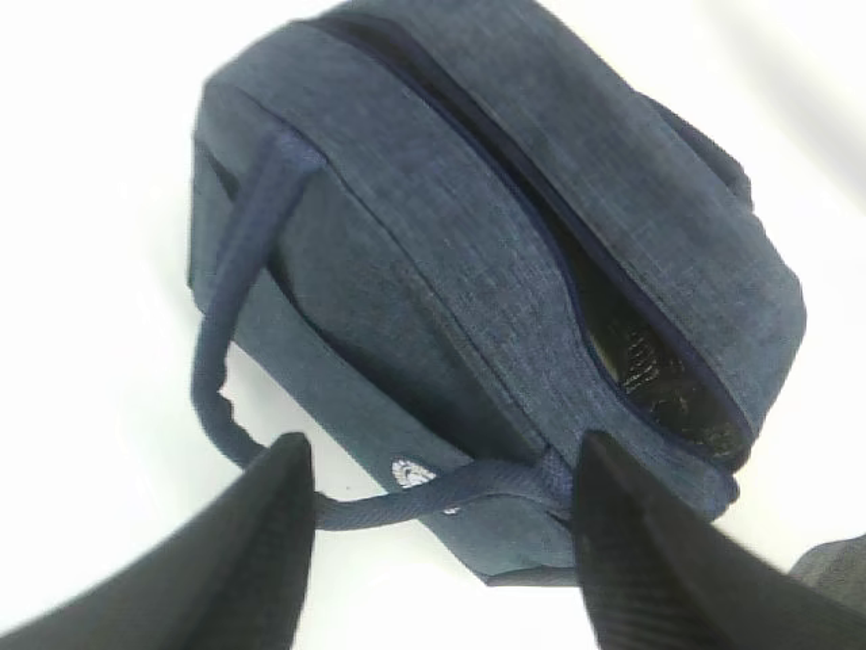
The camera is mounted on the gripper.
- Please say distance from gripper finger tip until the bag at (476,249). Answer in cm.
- Approx. 7.8 cm.
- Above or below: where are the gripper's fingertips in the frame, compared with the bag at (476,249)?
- Below.
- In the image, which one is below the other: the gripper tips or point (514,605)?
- Point (514,605).
